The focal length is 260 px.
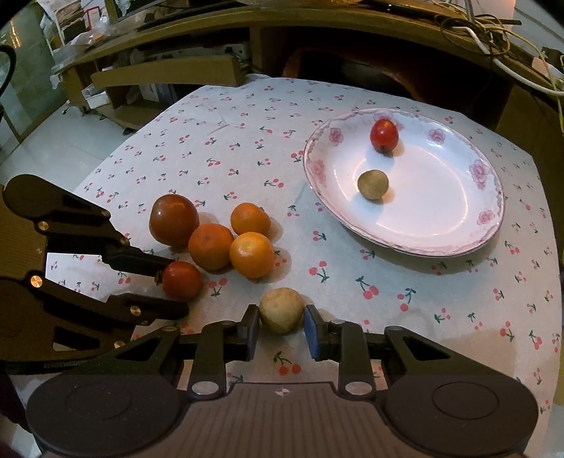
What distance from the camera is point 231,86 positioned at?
1.228 feet

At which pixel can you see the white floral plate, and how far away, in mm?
(440, 197), 198 mm

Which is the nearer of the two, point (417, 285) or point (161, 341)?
point (161, 341)

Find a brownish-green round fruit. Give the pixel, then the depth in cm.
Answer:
(372,184), 19.1 cm

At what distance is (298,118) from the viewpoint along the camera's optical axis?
293mm

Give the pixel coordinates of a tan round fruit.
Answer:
(282,310)

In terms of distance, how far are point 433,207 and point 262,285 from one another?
6.09 inches

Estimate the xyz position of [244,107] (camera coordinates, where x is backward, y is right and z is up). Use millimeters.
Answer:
(-325, -55, 198)

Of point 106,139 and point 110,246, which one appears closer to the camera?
point 110,246

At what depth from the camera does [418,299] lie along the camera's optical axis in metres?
0.163

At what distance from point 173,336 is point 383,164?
22.6 cm

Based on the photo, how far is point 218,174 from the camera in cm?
25.1

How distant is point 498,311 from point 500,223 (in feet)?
0.218

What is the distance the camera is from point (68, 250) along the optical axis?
12.4cm

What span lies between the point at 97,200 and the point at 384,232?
31.0 cm

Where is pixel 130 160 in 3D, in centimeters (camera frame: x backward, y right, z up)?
(-28.5, -20.0, 11.5)

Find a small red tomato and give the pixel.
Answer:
[181,279]

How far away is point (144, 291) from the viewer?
0.618ft

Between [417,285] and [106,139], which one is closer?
[417,285]

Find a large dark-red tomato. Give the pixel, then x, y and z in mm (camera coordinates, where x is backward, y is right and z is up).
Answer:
(174, 218), at (-185, -83, 23)

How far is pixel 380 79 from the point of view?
13.45 inches

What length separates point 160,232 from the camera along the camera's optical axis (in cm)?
18.5
